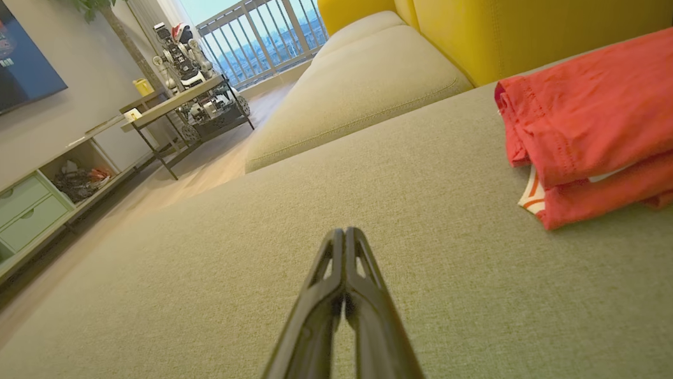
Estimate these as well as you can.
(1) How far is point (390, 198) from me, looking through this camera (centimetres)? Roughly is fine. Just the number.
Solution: 29
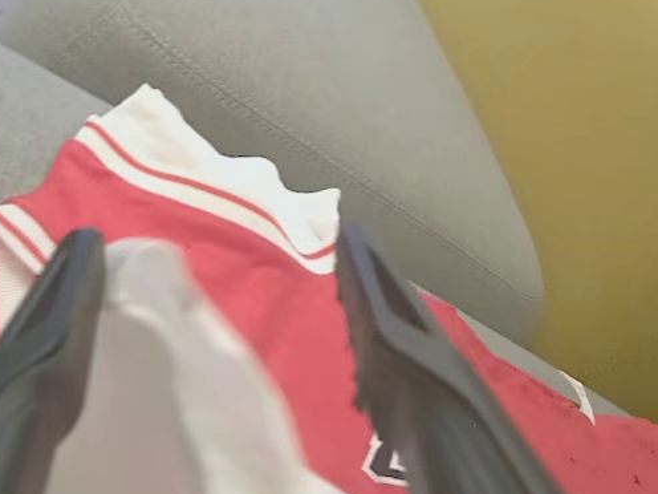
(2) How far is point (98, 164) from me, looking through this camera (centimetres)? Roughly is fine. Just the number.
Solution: 23
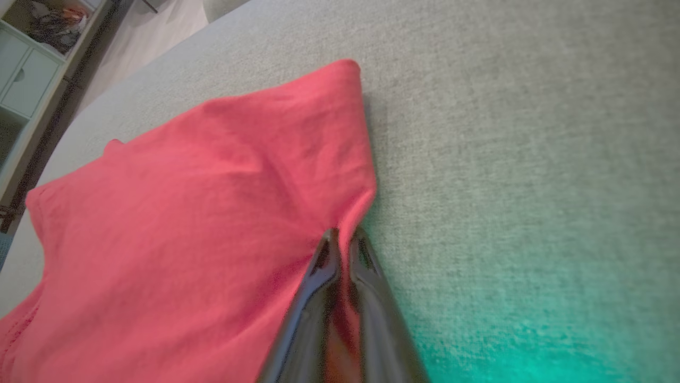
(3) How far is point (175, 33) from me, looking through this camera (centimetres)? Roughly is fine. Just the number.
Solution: 127
